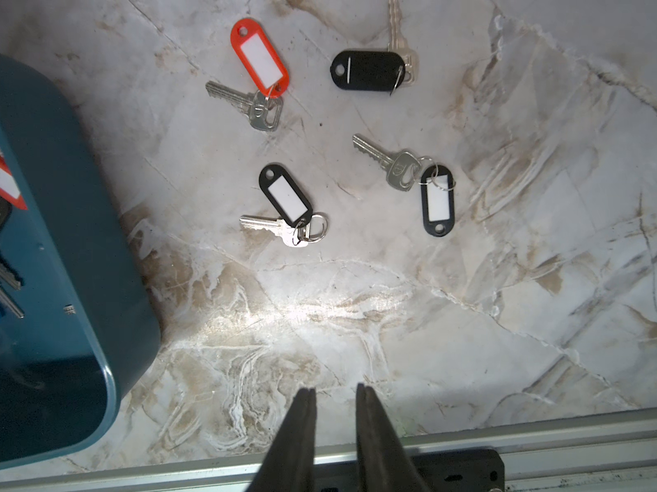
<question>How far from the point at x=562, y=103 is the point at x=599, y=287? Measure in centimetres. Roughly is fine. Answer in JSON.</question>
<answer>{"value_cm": 13}</answer>
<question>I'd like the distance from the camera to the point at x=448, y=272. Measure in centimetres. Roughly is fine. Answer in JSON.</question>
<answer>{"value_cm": 21}</answer>
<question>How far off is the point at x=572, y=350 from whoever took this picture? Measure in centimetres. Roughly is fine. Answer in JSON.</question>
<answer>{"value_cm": 22}</answer>
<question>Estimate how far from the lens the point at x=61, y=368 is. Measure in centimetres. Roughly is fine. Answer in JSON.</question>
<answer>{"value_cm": 24}</answer>
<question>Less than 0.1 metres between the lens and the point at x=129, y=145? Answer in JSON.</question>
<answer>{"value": false}</answer>
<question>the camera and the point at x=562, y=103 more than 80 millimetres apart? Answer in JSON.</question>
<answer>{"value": true}</answer>
